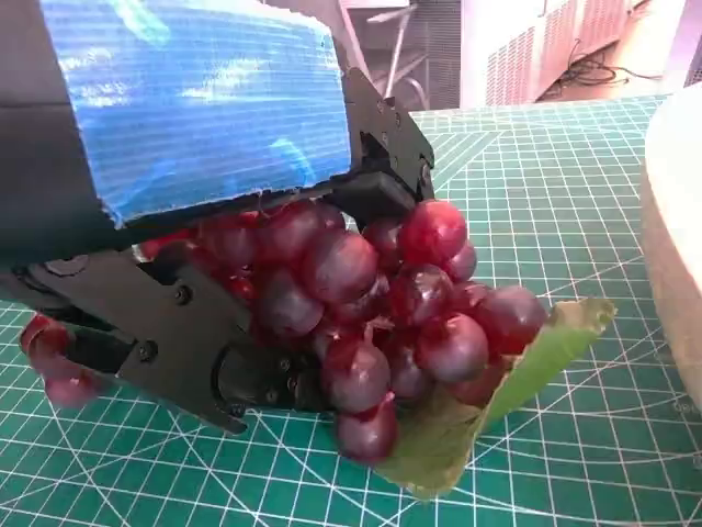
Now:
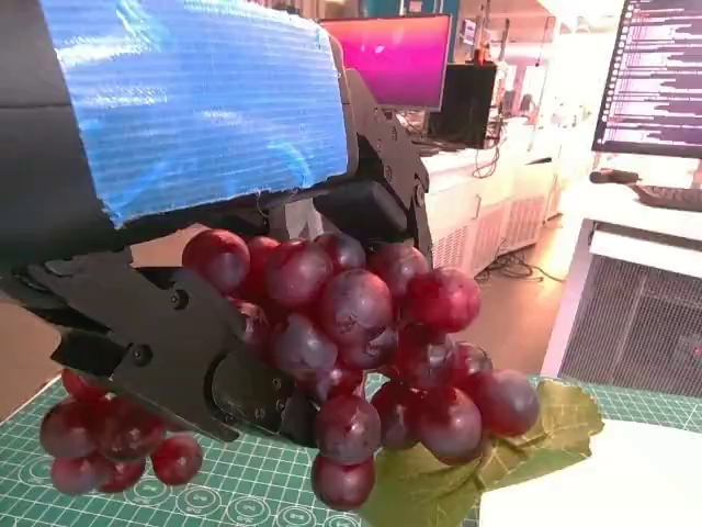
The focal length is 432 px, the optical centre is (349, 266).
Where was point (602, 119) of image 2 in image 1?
out of view
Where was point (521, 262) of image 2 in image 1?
[601, 66]
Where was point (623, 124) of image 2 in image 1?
out of view
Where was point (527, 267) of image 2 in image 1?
[608, 70]
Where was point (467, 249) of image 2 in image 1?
[535, 57]
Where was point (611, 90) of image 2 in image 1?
out of view
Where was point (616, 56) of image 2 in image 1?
out of view
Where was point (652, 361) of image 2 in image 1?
out of view
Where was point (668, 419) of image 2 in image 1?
out of view
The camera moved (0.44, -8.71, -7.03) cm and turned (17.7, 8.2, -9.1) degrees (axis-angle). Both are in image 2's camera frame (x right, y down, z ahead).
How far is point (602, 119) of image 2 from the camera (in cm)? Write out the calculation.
Match in image 1: out of view, so can't triangulate
Depth by eye: about 109.2 cm
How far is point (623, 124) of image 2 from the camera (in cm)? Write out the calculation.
Match in image 1: out of view, so can't triangulate
Depth by eye: about 107.1 cm
